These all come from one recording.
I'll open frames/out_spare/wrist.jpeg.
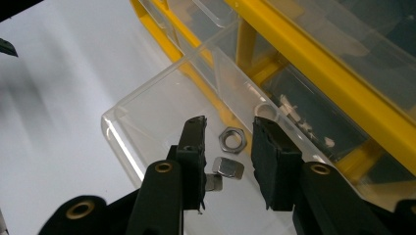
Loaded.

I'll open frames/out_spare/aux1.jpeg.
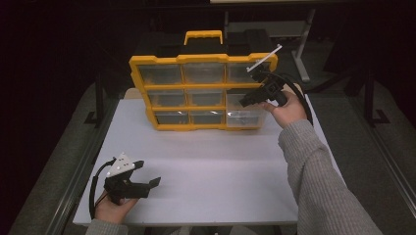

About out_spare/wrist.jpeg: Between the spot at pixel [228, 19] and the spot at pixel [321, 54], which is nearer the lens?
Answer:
spot at pixel [321, 54]
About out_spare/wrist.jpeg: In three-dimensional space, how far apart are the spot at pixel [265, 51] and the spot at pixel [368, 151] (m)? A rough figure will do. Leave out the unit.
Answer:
0.12
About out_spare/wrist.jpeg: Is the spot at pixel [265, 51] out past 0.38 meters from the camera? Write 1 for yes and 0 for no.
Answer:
0
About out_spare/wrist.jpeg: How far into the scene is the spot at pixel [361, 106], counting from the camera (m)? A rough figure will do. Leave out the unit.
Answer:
0.09
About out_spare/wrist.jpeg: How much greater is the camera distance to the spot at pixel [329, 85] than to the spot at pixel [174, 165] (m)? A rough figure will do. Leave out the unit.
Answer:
0.03
